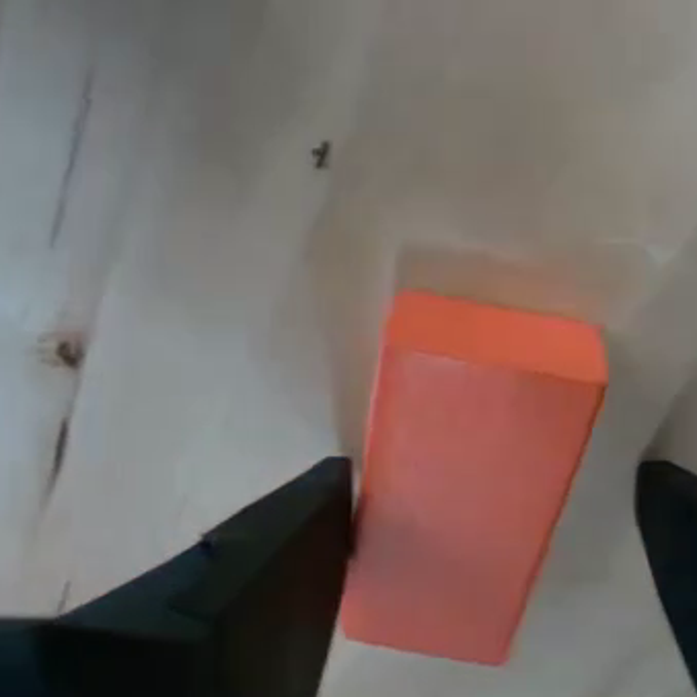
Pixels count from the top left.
Give me the width of the orange block at 492,379, please. Round it.
=> 3 cm
Estimate the distance from the camera to the orange block at 492,379. Round it.
=> 8 cm
